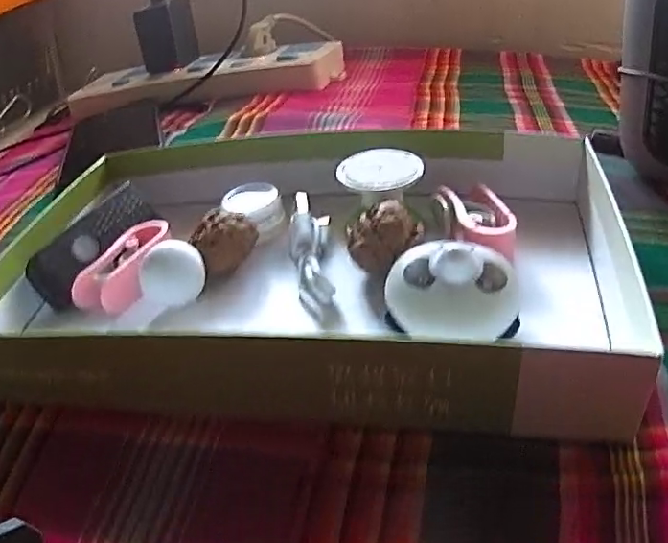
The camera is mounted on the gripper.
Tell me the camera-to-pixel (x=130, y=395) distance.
About 7.0 in from the camera.
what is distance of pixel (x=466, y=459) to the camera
Around 6.0 in.
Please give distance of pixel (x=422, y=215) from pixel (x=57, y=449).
The distance is about 6.9 in.
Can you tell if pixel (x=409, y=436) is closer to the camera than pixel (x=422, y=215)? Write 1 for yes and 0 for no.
1
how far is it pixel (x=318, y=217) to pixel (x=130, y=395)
About 5.0 in apart.
